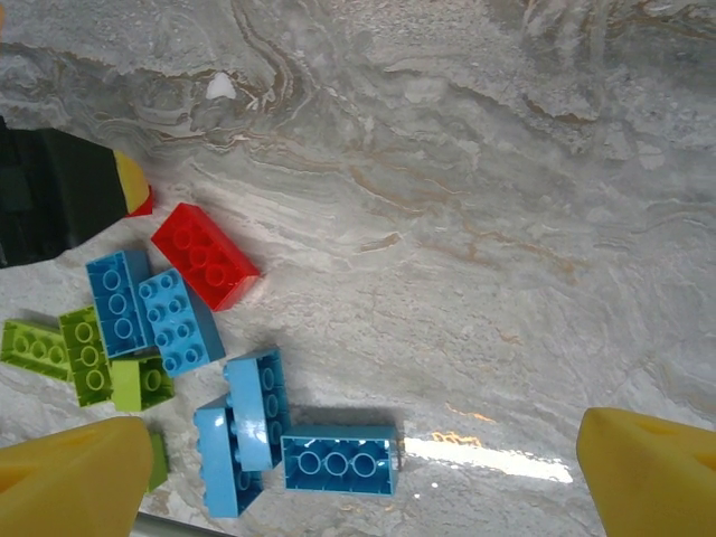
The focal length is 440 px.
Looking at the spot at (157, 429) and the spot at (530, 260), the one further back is the spot at (157, 429).
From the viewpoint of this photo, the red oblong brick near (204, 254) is 26.6 centimeters away.
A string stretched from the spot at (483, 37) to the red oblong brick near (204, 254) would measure 20.6 centimeters.
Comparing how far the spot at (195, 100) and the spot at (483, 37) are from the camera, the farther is the spot at (195, 100).
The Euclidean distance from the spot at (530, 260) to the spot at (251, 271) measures 16.0 centimeters.
